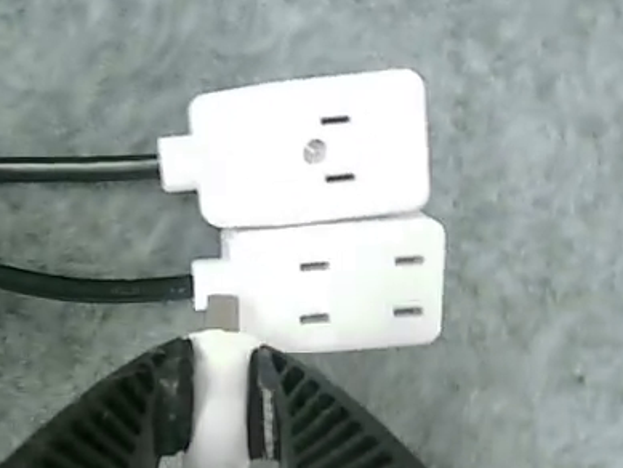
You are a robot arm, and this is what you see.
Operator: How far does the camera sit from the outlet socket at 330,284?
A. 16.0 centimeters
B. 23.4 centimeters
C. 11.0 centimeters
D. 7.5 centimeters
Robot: A. 16.0 centimeters
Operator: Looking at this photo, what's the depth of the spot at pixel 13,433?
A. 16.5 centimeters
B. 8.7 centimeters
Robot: A. 16.5 centimeters
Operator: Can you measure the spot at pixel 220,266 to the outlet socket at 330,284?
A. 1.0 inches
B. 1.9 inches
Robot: A. 1.0 inches
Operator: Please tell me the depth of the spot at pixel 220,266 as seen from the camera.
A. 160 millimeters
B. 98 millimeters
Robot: A. 160 millimeters
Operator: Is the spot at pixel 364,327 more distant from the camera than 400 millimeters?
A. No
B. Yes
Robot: A. No
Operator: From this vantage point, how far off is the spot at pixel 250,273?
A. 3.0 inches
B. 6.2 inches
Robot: B. 6.2 inches
